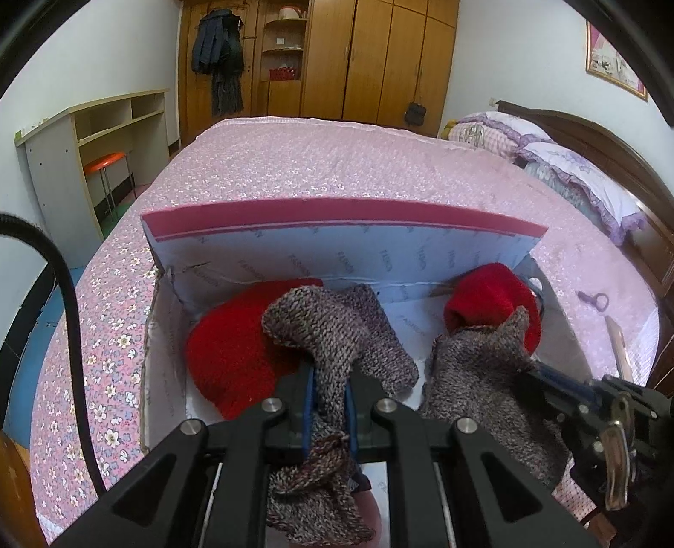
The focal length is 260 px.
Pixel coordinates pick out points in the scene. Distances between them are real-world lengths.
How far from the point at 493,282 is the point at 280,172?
14.49 inches

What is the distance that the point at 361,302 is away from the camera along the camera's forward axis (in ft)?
0.485

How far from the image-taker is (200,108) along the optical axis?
235.2 centimetres

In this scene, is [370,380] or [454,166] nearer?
[370,380]

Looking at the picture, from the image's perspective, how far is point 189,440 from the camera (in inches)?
2.07

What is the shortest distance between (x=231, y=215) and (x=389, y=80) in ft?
9.362

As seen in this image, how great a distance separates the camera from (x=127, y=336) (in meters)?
0.136

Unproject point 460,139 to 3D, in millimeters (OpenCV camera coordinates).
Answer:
(809, -882, 1411)

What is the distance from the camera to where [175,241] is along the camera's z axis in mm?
99

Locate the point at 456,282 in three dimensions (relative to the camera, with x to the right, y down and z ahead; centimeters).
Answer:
(9.7, 0.6, 19.6)

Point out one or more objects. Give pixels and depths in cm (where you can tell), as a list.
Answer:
- pink flowered bedspread (336, 166): 47.3 cm
- orange stool (104, 160)
- open cardboard box (336, 252): 13.5 cm
- grey knitted glove (336, 337): 9.6 cm

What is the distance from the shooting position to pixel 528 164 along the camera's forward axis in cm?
95.5

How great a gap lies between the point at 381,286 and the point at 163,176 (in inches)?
18.55

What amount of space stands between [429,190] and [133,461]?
0.547m

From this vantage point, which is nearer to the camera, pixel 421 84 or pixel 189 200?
pixel 189 200

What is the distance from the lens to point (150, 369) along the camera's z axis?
8.3 centimetres

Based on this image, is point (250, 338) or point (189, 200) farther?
point (189, 200)

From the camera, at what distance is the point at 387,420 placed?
0.067 meters
